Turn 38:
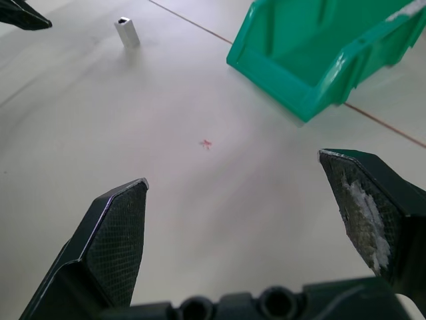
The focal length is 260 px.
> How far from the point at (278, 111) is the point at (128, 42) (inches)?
9.4
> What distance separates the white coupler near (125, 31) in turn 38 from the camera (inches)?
13.9
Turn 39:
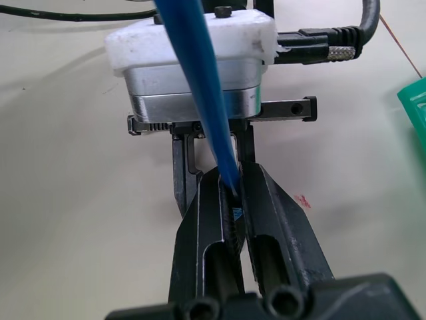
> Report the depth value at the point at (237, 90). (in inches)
3.5
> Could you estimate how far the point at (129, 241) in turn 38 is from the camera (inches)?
3.2
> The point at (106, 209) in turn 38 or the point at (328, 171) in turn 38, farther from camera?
point at (328, 171) in turn 38
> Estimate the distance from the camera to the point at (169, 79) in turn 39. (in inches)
3.4
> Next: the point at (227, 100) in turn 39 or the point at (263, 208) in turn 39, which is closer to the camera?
point at (263, 208) in turn 39
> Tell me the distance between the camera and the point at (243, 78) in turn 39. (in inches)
3.4
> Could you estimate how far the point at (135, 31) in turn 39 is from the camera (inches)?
3.2
